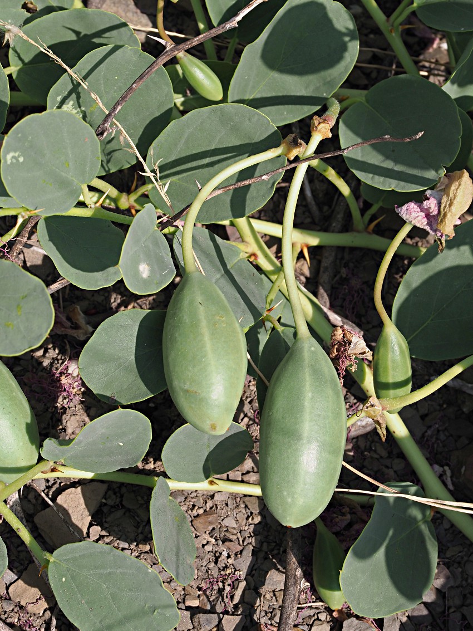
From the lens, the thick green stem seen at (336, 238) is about 26.1 centimeters away.
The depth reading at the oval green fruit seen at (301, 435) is 19.4 centimeters.
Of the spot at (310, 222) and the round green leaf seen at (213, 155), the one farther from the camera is the spot at (310, 222).
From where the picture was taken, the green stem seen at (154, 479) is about 23.7 centimeters away.
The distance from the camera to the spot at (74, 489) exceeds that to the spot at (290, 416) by 5.1 centimeters.
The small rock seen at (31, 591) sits 24.0 centimeters from the camera.
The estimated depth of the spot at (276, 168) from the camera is 21.7 centimeters.
